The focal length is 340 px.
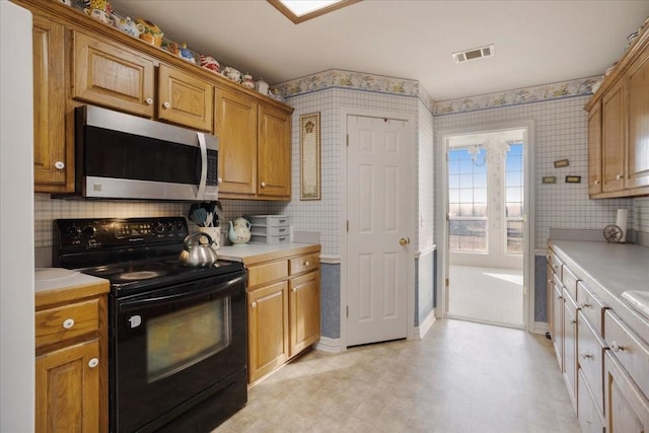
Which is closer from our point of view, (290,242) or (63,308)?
(63,308)

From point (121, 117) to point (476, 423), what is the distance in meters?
2.53

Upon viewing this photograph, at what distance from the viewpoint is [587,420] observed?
5.17 ft

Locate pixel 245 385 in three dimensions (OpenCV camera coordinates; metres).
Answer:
(-0.49, 1.05, 2.11)

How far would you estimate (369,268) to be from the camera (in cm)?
303

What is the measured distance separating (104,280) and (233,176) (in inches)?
47.0

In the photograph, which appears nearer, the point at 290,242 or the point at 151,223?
the point at 151,223

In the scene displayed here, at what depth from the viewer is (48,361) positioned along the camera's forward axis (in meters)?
1.26

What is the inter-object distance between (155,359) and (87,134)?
111cm

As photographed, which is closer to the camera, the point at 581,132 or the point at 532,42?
the point at 532,42

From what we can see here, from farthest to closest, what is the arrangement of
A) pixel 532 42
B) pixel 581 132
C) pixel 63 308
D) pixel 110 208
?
pixel 581 132 > pixel 532 42 > pixel 110 208 > pixel 63 308

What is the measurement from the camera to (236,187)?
2.49 metres

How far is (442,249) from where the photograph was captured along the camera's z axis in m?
3.75

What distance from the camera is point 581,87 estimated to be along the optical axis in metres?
3.09

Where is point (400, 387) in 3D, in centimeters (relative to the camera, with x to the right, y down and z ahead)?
(52, 117, 231)

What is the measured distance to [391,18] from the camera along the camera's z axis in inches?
83.5

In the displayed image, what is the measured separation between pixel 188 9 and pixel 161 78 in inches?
17.6

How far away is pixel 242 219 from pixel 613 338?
2.39 meters

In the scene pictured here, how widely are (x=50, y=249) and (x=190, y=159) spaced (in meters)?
0.86

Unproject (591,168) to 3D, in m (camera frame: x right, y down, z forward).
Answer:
(2.32, -0.41, 2.94)

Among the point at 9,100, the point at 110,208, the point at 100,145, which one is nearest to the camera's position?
the point at 9,100

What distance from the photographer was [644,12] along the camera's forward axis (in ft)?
6.58

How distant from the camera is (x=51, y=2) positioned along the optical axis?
1.49m
